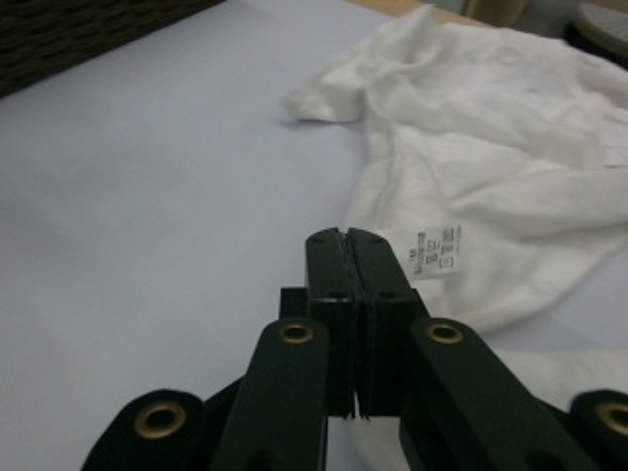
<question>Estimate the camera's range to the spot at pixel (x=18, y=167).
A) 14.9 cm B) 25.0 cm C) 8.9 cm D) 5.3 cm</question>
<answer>B</answer>
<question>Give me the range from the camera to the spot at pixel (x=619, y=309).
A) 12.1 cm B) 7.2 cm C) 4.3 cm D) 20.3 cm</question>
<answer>D</answer>
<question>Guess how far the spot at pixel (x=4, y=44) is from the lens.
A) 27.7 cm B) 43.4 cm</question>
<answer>A</answer>
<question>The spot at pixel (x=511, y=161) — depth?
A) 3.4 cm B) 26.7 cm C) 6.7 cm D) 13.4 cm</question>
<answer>B</answer>
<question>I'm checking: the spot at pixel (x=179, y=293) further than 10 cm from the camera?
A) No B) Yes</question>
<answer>B</answer>
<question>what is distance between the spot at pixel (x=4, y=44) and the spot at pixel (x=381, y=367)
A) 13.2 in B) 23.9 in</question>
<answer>A</answer>
